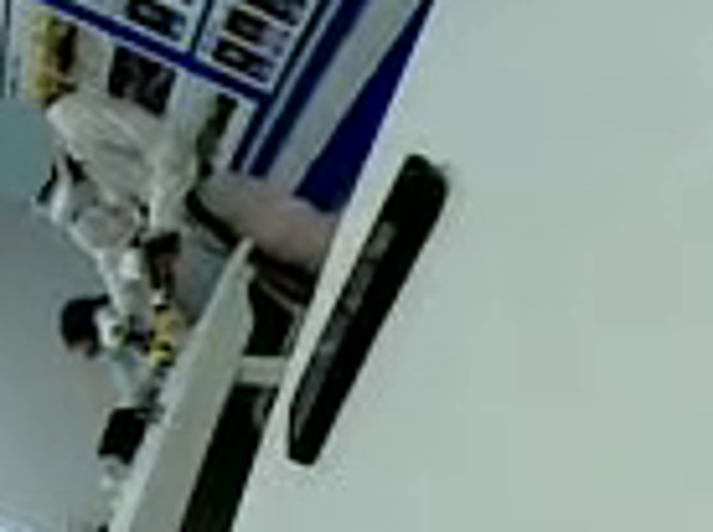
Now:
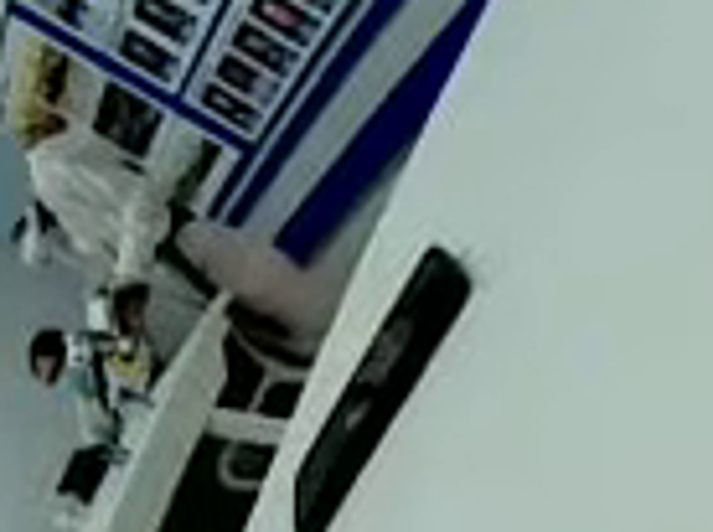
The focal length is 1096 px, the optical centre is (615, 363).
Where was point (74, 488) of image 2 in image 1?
[114, 450]
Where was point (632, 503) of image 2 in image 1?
[589, 389]
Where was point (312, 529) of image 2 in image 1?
[305, 453]
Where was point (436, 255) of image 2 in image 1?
[415, 163]
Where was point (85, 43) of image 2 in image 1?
[90, 11]
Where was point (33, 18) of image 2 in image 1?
out of view
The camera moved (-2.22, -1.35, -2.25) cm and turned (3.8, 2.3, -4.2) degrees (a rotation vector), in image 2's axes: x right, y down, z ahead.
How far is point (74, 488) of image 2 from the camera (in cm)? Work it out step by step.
In image 1: (114, 450)
Lens distortion: too large to triangulate
Depth by eye ≈ 277.8 cm
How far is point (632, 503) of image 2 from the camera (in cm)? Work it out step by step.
In image 1: (589, 389)
Lens distortion: small
Without the rotation = (589, 389) rotated by (-3.8, -2.3, 4.2) degrees = (540, 458)
Shift in x = 540 - 632 = -92 px
Pixels from centre = 540 - 615 = -75 px
Depth = (focal length * move right - pixels from centre * move ahead) / shift = (1096 * (-2.22) - (-75) * (-2.25)) / (-92) = (-2433.12 - 168.75) / (-92) = -2601.87 / (-92) = 28.3 cm
